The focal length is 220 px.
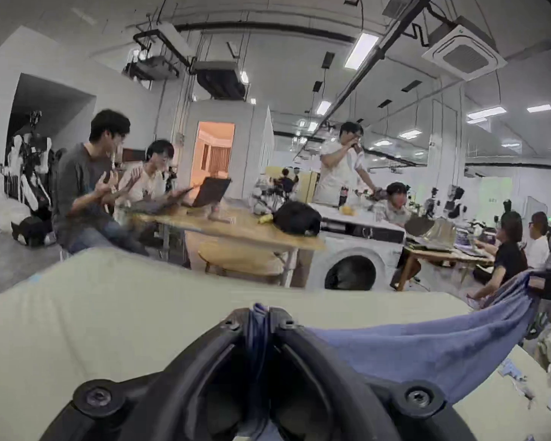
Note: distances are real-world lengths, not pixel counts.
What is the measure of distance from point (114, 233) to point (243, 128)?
5336 mm

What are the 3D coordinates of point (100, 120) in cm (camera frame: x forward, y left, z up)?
(86.6, 98.4, 57.4)

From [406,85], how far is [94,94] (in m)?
9.03

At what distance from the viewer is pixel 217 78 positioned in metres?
4.29

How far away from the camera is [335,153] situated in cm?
191.6

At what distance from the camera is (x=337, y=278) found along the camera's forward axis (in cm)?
131.1

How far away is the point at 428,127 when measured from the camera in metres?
5.50

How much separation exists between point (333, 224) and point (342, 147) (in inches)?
41.31

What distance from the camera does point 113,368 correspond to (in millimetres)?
295

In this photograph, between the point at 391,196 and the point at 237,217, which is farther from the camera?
the point at 391,196

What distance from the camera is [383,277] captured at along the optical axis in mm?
1279

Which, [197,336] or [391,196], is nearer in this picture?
[197,336]

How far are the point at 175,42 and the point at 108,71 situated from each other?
172.6 centimetres

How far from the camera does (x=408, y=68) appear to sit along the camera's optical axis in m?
4.69

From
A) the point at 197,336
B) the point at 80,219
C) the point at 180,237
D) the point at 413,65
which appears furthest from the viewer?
the point at 413,65

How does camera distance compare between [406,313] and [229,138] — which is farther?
[229,138]

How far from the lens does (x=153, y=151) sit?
4.453 feet

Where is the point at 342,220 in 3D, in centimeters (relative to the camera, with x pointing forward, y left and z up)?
(120.8, -38.7, -0.3)

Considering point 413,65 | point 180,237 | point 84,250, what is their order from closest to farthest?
point 84,250 → point 180,237 → point 413,65

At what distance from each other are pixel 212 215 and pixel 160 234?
1.327 feet

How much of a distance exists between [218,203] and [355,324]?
1.04 metres

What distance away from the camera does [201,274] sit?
2.843 ft

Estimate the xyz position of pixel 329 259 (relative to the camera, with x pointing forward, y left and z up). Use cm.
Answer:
(124.3, -31.8, -23.0)
